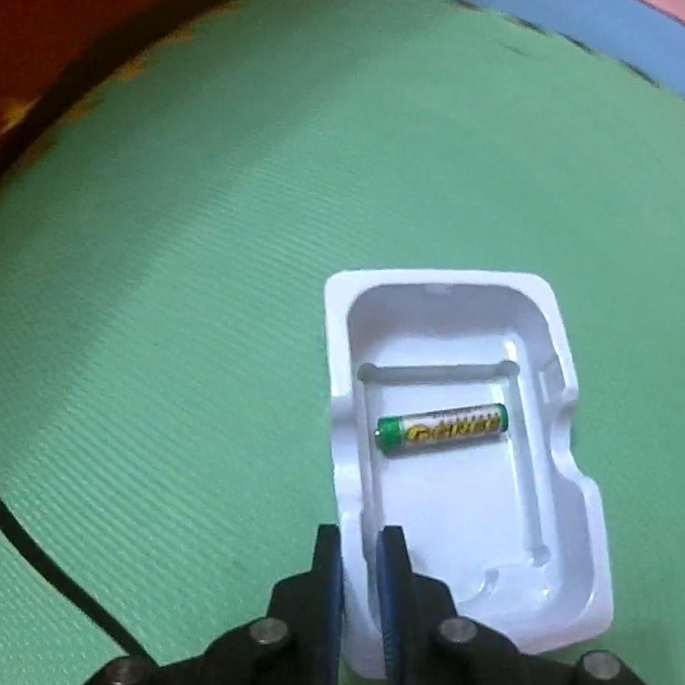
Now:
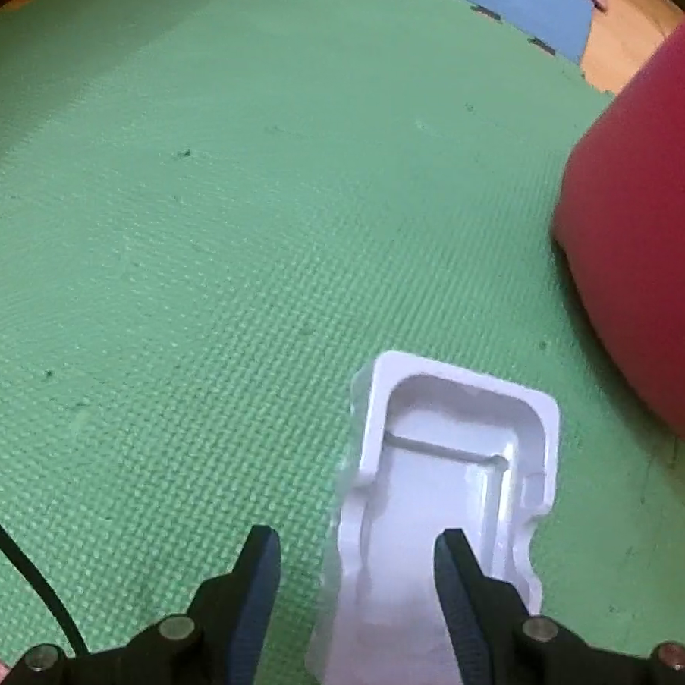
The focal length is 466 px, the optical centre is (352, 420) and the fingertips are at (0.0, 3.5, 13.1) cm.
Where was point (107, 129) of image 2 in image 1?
[264, 235]
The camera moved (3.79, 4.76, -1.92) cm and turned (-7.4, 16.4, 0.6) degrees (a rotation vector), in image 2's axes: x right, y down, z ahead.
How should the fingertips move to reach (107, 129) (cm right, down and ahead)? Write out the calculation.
In image 1: (264, 235)
Lens distortion: too large to triangulate
Depth by eye ≈ 17.5 cm
Right of the camera ≈ -12.3 cm
Down from the camera ≈ -14.6 cm
From the fingertips = (right, down, depth) − fingertips = (-12.3, -14.6, 17.5) − (0.0, 3.5, 13.1) = (-12.3, -18.1, 4.4) cm
Between the fingers? no
